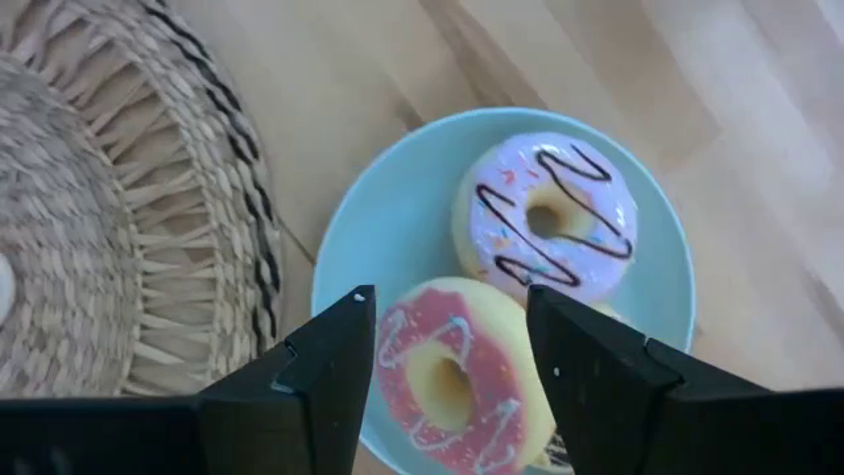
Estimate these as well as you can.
> In the direction the gripper is pointing, how far off is the light-blue plate located at (x=383, y=226)? Use a full sentence.
The gripper's remaining advance to be level with the light-blue plate located at (x=383, y=226) is 3.9 inches.
> For the light-blue plate located at (x=383, y=226), what's the left/right correction for the gripper? Use a full sentence.
I need to move sideways to line up with the light-blue plate located at (x=383, y=226), and the move is 1.1 inches left.
> Tell me whether the pink-frosted donut located at (x=454, y=376) is above or below the gripper axis in the wrist view, and how far. Use a full sentence.
In the end effector frame, the vertical misalignment between the approach axis and the pink-frosted donut located at (x=454, y=376) is 2.3 inches down.
> how far till the fingertips are even with the pink-frosted donut located at (x=454, y=376)
Use a full sentence.
Along the gripper's pointing direction, the pink-frosted donut located at (x=454, y=376) lies ahead of the fingertips by 1.9 inches.
